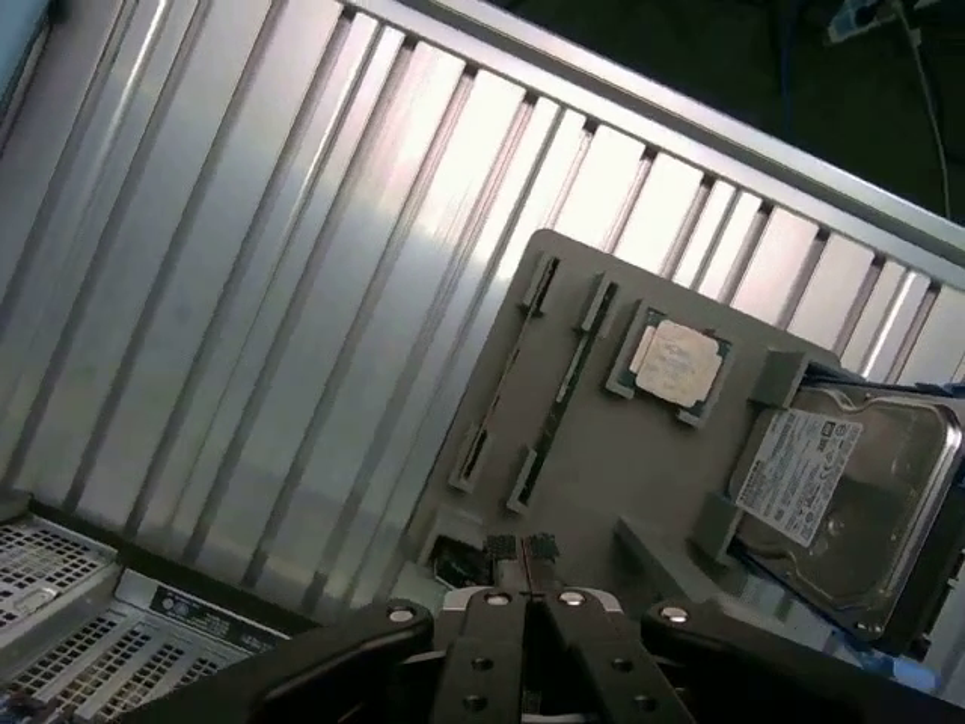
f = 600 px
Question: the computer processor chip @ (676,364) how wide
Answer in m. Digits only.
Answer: 0.048

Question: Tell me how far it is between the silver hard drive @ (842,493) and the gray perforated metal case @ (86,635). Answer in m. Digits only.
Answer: 0.380

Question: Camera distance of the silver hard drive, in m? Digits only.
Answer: 0.261

